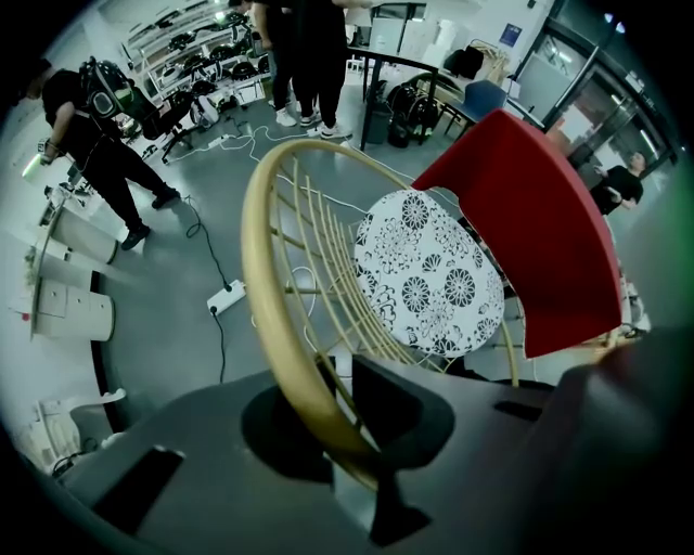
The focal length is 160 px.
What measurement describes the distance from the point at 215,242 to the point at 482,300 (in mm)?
1238

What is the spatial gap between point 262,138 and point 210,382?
189.7 centimetres

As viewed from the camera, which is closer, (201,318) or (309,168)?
(201,318)

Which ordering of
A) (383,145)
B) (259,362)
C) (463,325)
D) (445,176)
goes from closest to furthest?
(463,325) → (445,176) → (259,362) → (383,145)

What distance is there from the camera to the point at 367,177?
1033mm

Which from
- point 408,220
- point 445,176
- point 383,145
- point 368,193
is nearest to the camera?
point 408,220

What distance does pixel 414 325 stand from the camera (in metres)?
0.29

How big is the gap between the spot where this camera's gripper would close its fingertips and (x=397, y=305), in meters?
0.22

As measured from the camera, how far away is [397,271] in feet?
1.09

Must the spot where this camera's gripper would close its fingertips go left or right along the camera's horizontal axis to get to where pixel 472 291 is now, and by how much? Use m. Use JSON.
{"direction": "right", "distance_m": 0.296}

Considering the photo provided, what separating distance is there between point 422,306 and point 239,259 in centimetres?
89.4

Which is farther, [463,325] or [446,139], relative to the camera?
[446,139]

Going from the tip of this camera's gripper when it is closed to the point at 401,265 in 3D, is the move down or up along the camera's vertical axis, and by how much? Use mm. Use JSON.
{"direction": "up", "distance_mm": 80}

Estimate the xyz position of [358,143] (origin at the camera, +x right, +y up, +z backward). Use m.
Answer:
(0.112, 1.104, -1.118)

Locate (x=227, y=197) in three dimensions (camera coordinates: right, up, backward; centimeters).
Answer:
(-81.1, 55.2, -91.8)

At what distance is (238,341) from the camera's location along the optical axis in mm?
678

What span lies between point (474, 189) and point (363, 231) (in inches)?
20.33

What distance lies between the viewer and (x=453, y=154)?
0.42m

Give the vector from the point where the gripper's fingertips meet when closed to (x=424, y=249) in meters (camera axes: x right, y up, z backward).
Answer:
(0.179, 0.119, -0.248)

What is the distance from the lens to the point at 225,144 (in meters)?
1.09

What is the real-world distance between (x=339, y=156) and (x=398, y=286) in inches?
48.18

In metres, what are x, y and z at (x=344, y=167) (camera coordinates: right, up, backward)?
(-0.004, 0.797, -1.047)

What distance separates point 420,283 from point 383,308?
0.11m

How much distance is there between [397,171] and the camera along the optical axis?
41.51 inches

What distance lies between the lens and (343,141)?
1119 millimetres

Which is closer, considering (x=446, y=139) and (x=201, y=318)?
(x=201, y=318)

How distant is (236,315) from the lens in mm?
712
